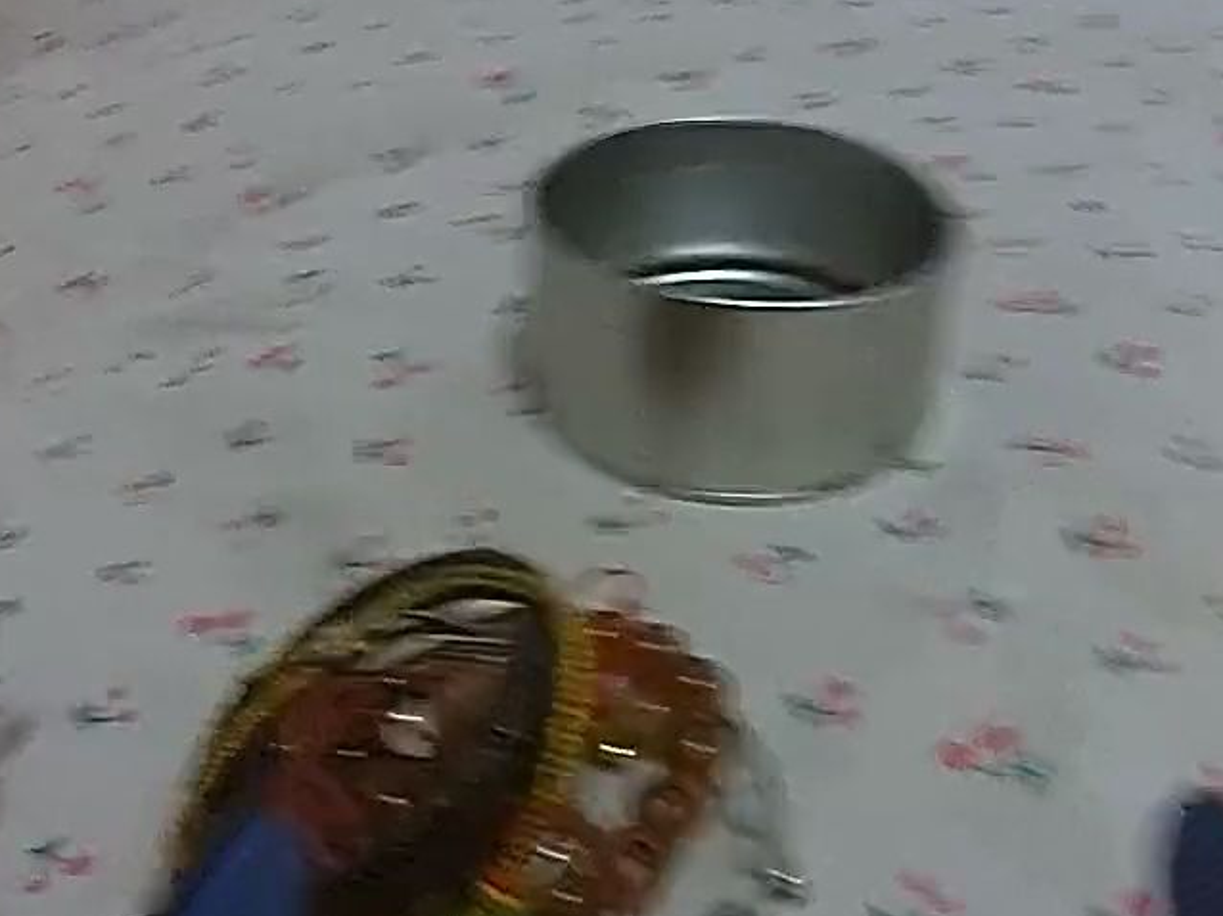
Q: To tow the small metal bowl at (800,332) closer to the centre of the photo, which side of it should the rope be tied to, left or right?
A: Left.
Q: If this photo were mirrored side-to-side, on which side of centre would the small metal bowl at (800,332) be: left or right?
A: Left.
